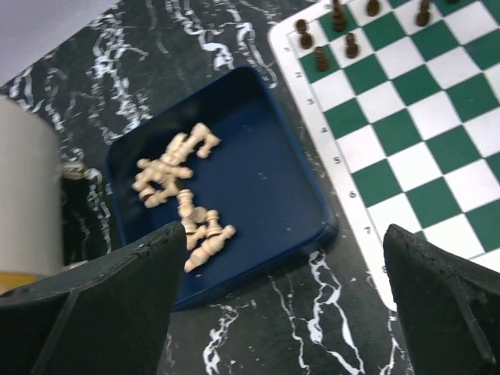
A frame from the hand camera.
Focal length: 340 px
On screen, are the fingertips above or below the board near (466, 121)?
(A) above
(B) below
(B) below

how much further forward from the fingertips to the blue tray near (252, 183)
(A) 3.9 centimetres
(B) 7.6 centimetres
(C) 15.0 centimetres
(C) 15.0 centimetres

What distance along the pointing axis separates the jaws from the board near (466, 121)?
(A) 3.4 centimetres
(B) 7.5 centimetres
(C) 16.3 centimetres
(C) 16.3 centimetres

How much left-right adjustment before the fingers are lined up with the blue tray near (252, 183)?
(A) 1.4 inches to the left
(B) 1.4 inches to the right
(A) 1.4 inches to the left

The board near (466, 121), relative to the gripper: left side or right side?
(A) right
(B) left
(A) right

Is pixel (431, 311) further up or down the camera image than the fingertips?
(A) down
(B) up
(A) down

